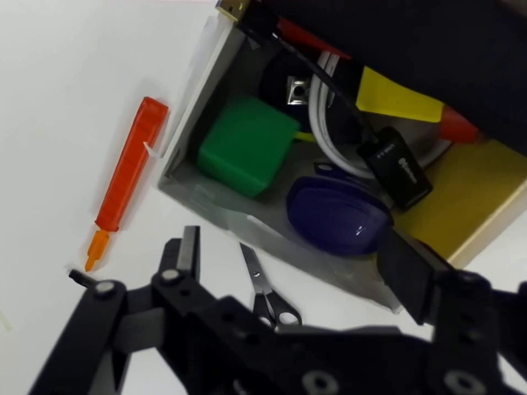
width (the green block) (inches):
2.1
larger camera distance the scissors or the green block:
scissors
